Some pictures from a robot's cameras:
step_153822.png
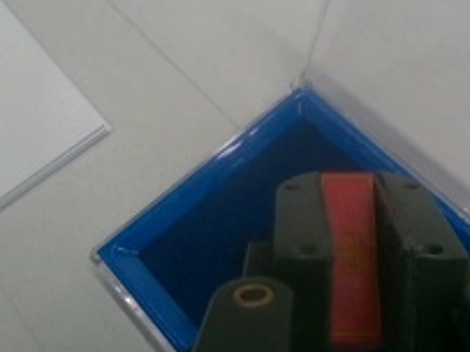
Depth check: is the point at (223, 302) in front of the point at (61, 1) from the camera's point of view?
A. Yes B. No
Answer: A.
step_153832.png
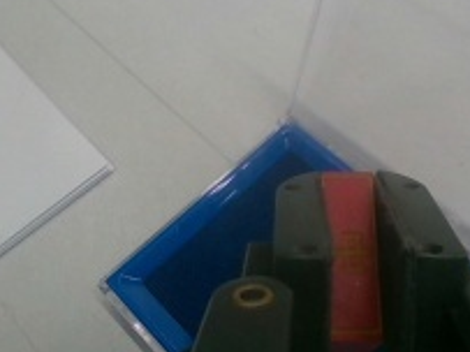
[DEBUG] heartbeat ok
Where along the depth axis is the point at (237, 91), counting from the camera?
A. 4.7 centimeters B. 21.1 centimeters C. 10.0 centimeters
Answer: B.
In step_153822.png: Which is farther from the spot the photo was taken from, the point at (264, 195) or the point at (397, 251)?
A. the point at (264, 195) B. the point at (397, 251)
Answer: A.
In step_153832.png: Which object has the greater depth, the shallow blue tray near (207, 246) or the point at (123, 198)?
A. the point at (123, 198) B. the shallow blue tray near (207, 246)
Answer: A.
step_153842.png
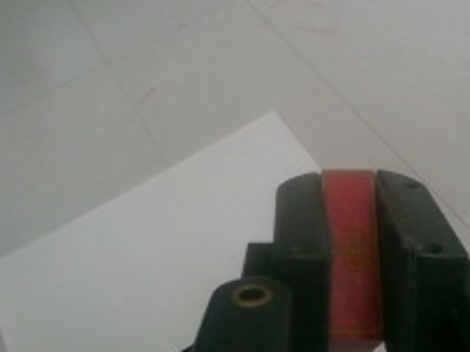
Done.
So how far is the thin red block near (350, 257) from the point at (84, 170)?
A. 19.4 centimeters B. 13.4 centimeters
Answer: A.
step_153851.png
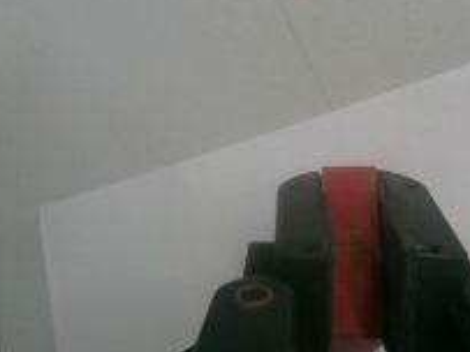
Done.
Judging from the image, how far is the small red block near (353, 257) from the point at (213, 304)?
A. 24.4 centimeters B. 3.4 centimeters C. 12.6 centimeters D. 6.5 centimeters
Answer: B.
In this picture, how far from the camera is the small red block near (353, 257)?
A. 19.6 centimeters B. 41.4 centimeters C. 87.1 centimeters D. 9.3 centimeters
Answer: D.
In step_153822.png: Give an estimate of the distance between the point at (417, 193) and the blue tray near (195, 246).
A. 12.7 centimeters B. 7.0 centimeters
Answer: B.
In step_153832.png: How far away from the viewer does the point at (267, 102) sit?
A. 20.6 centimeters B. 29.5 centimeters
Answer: A.
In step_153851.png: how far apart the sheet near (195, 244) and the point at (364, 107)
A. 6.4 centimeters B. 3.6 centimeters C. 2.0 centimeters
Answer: A.
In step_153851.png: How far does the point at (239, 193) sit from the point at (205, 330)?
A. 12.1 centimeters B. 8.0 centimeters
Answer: B.
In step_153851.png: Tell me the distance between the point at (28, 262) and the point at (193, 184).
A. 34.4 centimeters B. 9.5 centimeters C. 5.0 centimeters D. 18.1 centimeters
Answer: C.
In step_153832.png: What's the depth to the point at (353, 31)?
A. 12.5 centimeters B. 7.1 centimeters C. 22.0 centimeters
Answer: C.
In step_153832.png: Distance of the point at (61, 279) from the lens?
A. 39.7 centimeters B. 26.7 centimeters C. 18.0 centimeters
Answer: C.
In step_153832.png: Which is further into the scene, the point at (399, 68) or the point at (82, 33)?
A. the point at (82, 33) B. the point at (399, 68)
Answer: A.
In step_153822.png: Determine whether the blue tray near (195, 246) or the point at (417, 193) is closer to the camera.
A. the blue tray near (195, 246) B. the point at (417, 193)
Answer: B.
